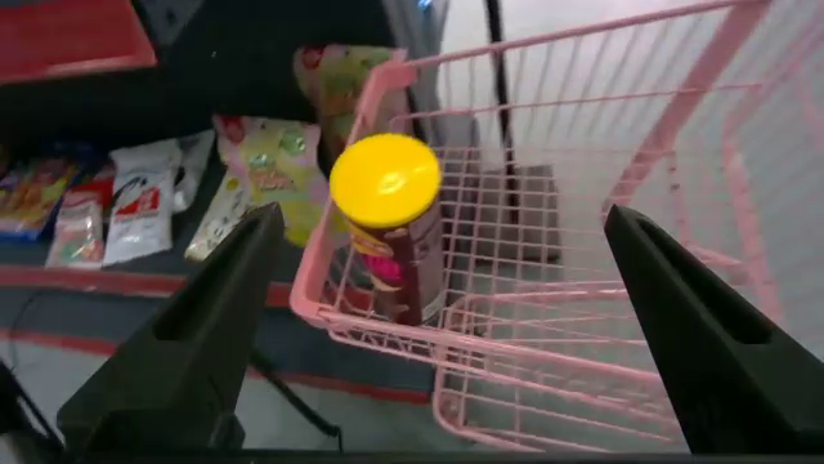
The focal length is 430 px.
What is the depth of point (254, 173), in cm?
56.7
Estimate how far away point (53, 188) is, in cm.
84.0
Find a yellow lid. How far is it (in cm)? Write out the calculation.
Position in the image: (385, 177)
Endpoints: (332, 181), (440, 181)
Apparent size = 440 - 332 = 108 px
True size ≈ 7.1 cm
Depth = focal length × true size / apparent size = 430 × 7.1 / 108 = 28.3 cm
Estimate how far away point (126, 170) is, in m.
0.772
